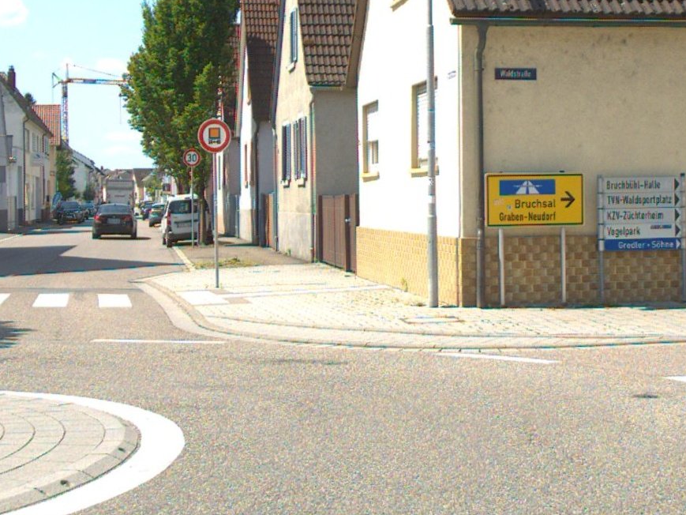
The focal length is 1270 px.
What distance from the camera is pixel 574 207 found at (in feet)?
56.9

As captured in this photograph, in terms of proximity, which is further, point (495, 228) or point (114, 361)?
point (495, 228)

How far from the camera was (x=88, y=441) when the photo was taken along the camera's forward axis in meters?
7.60

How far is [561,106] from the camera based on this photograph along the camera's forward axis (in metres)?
17.5

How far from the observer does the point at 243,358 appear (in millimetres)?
12745

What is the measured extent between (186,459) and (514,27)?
11154 mm

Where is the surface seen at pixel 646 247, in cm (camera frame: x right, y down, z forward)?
(423, -13, 1765)

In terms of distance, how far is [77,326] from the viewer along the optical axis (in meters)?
16.7

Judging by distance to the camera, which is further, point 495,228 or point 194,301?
point 194,301

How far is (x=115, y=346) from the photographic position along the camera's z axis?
543 inches

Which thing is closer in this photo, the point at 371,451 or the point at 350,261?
the point at 371,451

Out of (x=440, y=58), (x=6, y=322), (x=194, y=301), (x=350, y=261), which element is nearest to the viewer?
(x=6, y=322)

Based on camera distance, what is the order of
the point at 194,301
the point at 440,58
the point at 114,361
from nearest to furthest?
the point at 114,361 → the point at 440,58 → the point at 194,301

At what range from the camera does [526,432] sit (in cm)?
810

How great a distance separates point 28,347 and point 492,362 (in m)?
5.09

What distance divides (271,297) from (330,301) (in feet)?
5.93

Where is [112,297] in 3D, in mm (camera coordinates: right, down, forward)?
(-3938, 646, 21991)

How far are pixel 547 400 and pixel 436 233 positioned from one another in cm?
825

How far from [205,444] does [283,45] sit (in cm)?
2993

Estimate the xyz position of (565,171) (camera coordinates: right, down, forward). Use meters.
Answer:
(3.05, -1.12, 17.36)

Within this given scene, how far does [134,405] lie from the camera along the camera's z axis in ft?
30.4

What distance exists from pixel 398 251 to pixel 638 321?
6.46 metres

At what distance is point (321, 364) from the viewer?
40.4 feet
